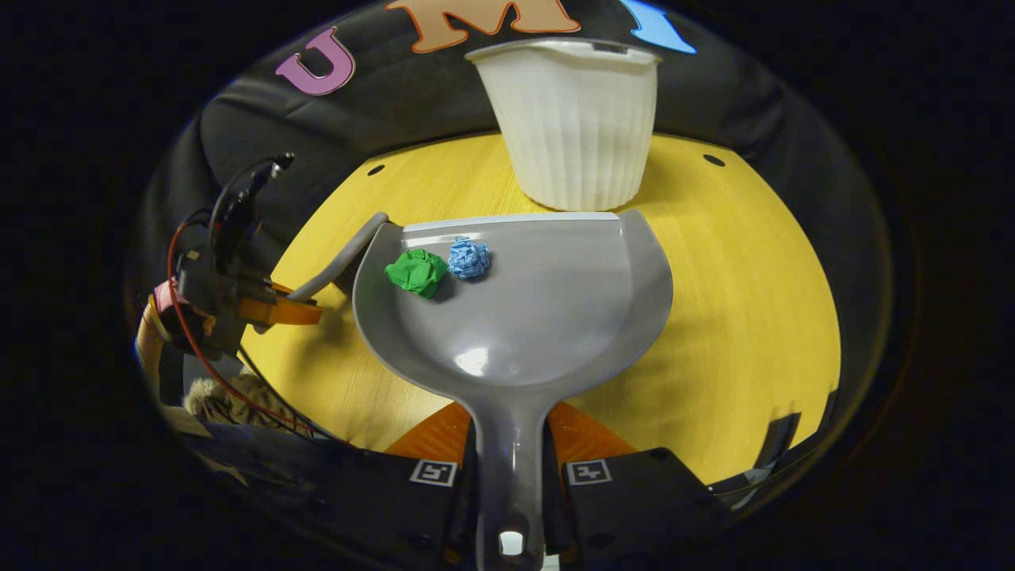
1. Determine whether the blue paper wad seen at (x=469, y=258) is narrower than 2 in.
Yes.
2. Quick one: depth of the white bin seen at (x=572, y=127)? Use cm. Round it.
The depth is 17 cm.
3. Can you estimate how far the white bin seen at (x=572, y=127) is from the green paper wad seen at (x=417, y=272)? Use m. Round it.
approx 0.18 m
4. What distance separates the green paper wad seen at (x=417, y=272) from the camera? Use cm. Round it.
Estimated at 17 cm.
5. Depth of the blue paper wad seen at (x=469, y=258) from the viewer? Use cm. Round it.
I'd say 17 cm.
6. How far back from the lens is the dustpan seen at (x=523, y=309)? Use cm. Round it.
Estimated at 16 cm.
